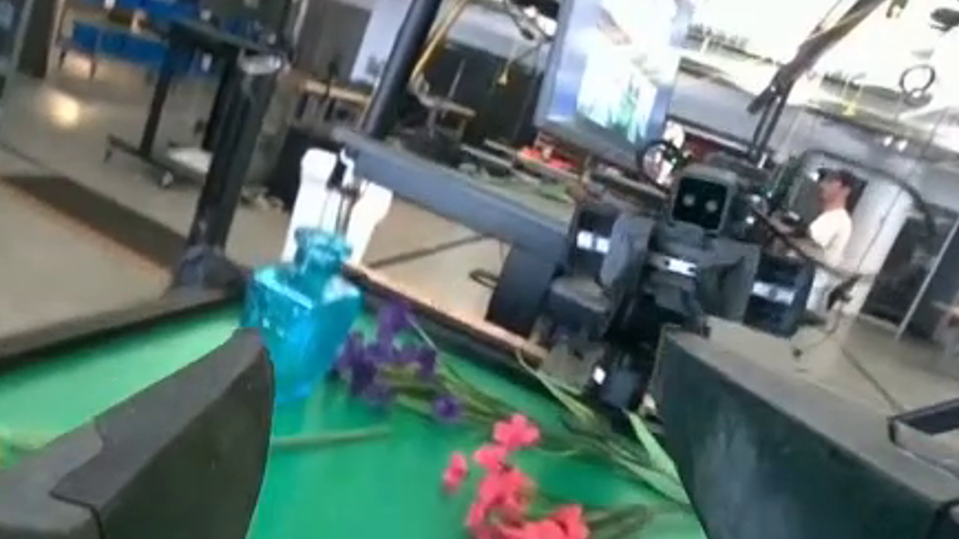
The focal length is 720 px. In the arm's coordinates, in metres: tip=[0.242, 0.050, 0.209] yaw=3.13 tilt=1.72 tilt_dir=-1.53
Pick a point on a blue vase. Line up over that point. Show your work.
Blue vase: at (303, 299)
Going straight down, the gripper lands: below the image
Gap right in the image ≈ -0.045 m
Gap up in the image ≈ 0.395 m
Image right, in the arm's axes = (cos(yaw), sin(yaw)) = (cos(3.13), sin(3.13)) = (-1.000, 0.012)
Image up, in the arm's axes = (-sin(yaw), cos(yaw)) = (-0.012, -1.000)
Move = gap right × image right + gap up × image up = -0.045 × (-1.000, 0.012) + 0.395 × (-0.012, -1.000) = (0.040, -0.396) m
Goal = tip + move = (0.242, 0.050) + (0.040, -0.396) = (0.282, -0.346) m
Distance to move = √(0.040² + (-0.396)²) = 0.398 m
Already lined up (within 0.02 m)? 0.398 ≥ 0.02, so no
